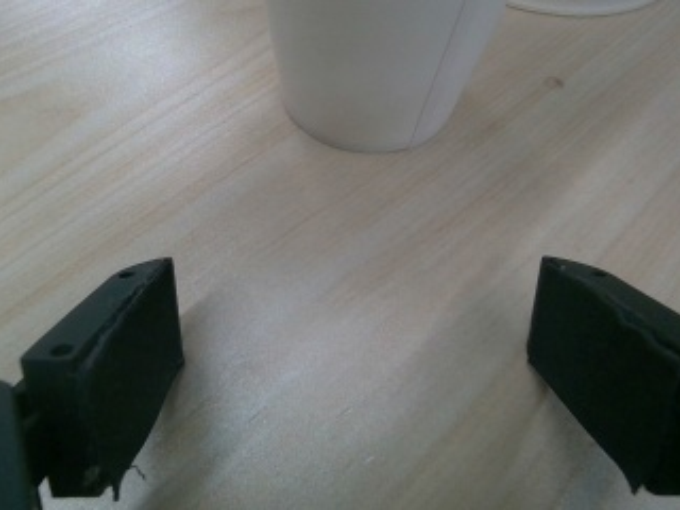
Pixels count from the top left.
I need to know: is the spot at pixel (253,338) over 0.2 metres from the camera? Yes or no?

no

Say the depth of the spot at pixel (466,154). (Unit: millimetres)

134

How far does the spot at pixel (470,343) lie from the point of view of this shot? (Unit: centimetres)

10.7

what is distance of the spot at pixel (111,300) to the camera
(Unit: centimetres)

6.9

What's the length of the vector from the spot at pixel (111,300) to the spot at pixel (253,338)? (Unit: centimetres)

4.1

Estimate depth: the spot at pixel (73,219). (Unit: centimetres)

11.6

